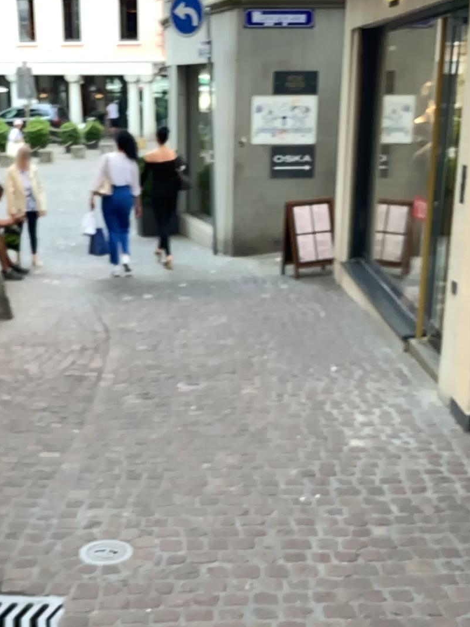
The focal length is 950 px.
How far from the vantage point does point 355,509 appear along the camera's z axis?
397cm

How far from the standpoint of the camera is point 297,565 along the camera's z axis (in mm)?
3451

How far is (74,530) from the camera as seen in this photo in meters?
3.77

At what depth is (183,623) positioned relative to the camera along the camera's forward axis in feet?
9.99

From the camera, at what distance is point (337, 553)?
3556mm
